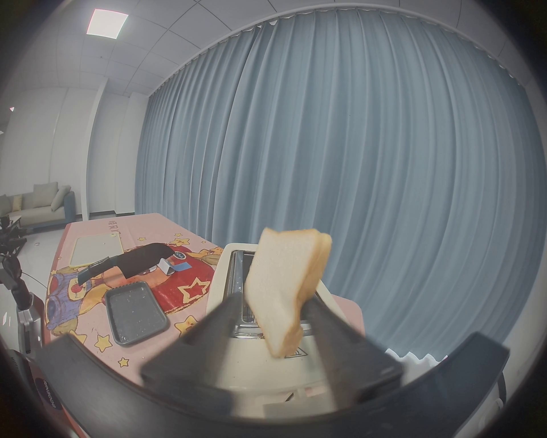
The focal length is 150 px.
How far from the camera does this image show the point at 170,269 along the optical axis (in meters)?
0.336

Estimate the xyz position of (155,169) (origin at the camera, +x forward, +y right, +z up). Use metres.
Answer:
(1.882, -1.846, 0.776)

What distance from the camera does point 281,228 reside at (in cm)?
97.7

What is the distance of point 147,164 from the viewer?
208.5cm

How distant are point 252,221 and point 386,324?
48.65 inches

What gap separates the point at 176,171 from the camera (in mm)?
1558

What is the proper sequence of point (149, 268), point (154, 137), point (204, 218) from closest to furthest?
point (149, 268), point (204, 218), point (154, 137)

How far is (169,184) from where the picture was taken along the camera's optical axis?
1668 millimetres

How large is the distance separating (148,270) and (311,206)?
2.680 ft

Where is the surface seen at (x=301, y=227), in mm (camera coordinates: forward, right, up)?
(911, 173, -53)

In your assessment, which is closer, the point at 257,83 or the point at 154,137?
the point at 257,83

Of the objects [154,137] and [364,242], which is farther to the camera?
[154,137]

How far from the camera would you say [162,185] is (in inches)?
69.86

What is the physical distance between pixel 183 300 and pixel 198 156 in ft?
4.664

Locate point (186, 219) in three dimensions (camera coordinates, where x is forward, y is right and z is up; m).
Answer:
(1.540, -0.987, -0.007)

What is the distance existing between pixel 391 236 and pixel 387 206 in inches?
6.84

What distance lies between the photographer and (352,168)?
73.9 centimetres

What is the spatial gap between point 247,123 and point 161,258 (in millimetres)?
1047

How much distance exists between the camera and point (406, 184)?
0.624 meters

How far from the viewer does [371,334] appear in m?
0.769

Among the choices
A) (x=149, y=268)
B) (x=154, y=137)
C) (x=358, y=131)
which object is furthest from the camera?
(x=154, y=137)

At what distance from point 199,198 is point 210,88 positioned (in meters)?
1.195
